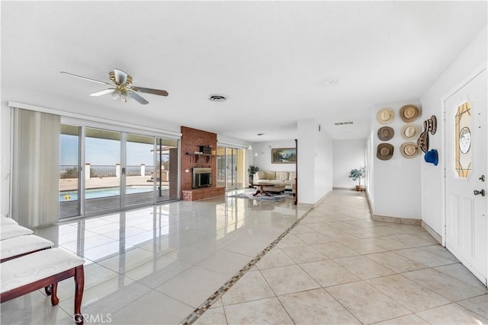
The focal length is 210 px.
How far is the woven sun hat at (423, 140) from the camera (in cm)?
368.6
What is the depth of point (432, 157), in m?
3.266
